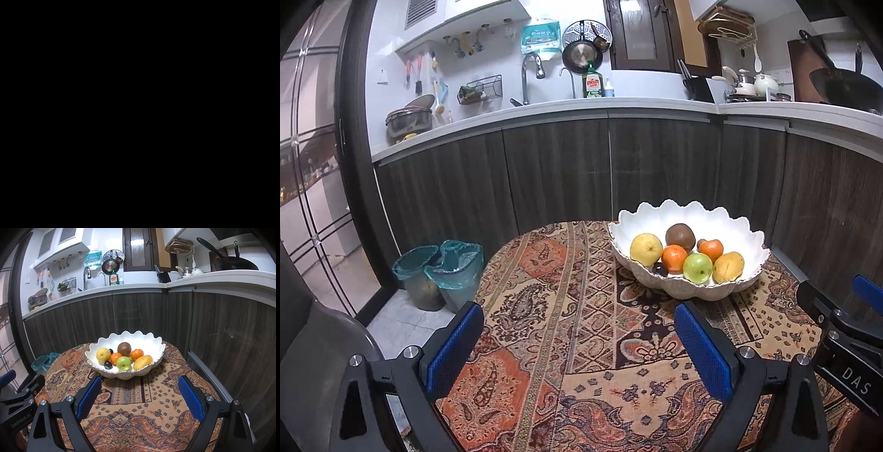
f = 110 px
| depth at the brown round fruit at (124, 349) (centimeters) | 39.2 |
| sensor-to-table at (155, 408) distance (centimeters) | 21.5 |
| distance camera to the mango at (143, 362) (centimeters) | 32.5 |
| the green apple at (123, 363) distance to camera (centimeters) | 32.1 |
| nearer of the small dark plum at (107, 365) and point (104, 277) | small dark plum at (107, 365) |
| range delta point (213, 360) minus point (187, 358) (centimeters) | -23.0 |
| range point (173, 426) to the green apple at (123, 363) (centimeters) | 22.7 |
